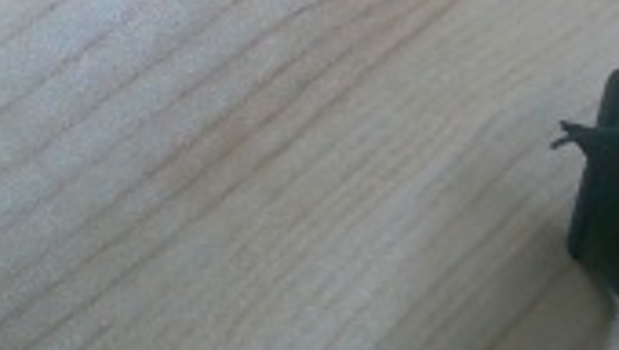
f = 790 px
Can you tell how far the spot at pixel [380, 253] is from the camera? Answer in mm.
104 mm

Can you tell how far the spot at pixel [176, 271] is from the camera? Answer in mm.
97 mm

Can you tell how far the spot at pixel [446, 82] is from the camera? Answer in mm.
113 mm

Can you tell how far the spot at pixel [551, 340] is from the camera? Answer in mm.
106 mm

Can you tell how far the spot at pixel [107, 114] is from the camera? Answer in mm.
101 mm

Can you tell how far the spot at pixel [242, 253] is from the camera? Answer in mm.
100 mm

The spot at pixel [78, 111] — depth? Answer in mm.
100 mm

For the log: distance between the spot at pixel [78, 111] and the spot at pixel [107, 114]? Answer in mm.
4 mm

